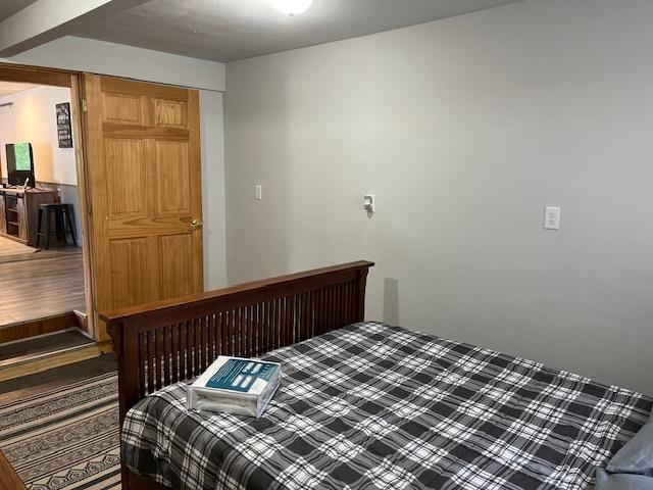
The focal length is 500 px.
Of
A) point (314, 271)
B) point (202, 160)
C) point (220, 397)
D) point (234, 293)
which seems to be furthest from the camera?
point (202, 160)

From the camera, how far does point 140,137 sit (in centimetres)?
386

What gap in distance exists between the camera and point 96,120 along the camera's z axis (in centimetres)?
362

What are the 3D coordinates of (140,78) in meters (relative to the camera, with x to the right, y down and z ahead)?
(-1.41, -1.26, 3.79)

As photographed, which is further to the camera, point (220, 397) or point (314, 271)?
point (314, 271)

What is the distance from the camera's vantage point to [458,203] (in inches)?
115

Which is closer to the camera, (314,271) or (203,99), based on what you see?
(314,271)

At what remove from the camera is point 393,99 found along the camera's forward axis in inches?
124

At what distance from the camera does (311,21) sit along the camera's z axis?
2.95m

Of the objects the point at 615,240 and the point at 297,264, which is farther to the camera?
the point at 297,264

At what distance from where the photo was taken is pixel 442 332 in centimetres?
309

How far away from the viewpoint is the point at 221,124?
14.5 feet

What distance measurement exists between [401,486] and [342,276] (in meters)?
1.43

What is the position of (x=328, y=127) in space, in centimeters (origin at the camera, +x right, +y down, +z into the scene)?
(1, -83, 355)

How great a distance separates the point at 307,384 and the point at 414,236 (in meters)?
1.50

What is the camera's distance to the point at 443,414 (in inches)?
67.4

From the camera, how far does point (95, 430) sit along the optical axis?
2641 millimetres

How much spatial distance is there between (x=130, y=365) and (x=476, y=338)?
76.1 inches

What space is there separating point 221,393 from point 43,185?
733 centimetres

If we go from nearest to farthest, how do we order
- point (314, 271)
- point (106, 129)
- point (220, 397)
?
point (220, 397) < point (314, 271) < point (106, 129)

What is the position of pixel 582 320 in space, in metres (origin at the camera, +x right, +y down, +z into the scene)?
(1.29, 0.38, 2.54)

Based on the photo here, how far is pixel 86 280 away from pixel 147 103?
4.74 ft

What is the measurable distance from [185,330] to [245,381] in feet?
1.45
